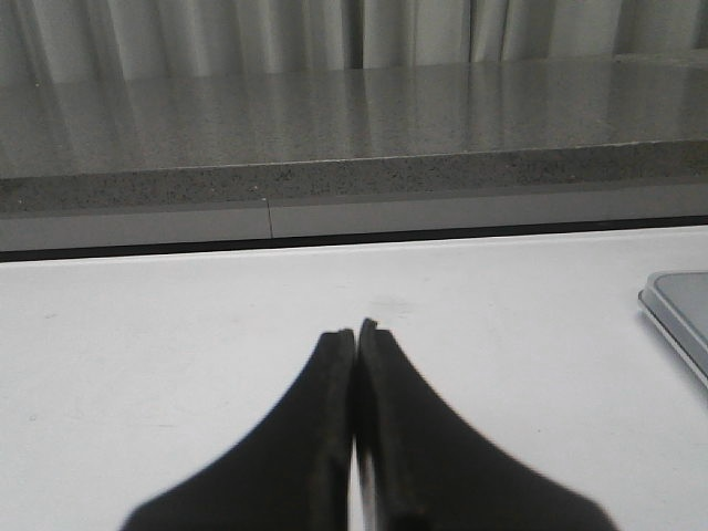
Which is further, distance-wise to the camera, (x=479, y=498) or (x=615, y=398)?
(x=615, y=398)

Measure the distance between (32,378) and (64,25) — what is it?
92.8 cm

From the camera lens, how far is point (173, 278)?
0.545 m

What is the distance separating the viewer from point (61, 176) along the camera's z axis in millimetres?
553

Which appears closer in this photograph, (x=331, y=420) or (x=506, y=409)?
(x=331, y=420)

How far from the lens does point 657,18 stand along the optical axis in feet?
3.616

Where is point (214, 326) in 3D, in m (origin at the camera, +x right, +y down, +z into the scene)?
(-0.120, 0.073, 0.464)

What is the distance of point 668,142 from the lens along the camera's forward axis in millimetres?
541

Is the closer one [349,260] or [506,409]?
[506,409]

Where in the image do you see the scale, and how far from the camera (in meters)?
(677, 313), 0.382 meters

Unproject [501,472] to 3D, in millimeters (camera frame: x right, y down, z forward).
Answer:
(18, 28, 66)

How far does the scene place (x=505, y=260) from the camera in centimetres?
54.2

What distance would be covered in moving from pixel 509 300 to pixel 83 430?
0.342m

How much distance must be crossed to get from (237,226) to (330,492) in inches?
21.42

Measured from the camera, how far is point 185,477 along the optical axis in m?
0.323

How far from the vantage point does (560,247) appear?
1.839ft

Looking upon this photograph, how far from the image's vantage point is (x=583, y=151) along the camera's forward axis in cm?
54.3

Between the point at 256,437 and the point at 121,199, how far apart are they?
1.790 feet
